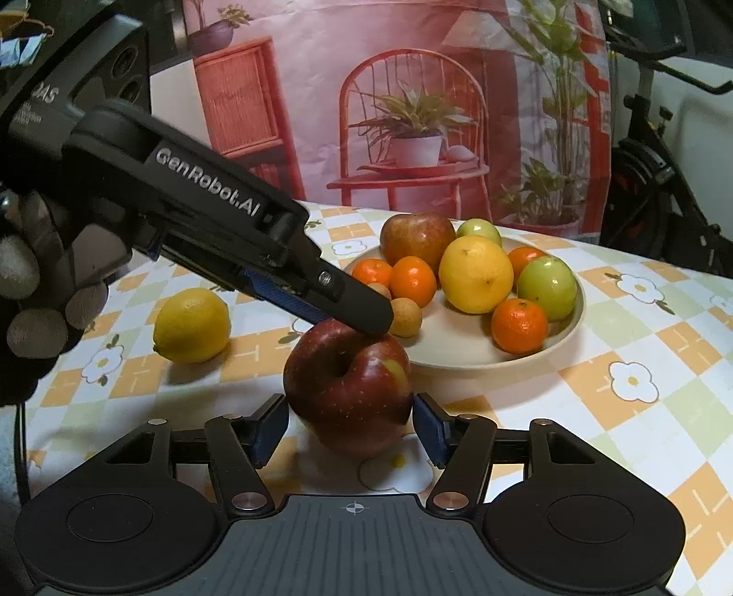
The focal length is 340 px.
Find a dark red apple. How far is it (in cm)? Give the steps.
Location: (347, 380)
Edges: (283, 372), (411, 407)
Size in pixels = sqrt((411 - 283)^2 + (407 - 372)^2) = 133 px
True size: about 5.3 cm
Distance = focal length * true size / size in pixels = 340 * 5.3 / 133 = 13.5 cm
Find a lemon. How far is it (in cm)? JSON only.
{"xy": [191, 325], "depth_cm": 22.5}
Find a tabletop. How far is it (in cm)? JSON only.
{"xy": [642, 339], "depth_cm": 19.2}
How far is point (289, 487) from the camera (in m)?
0.16
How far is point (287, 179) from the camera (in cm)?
83.3
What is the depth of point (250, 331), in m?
0.28
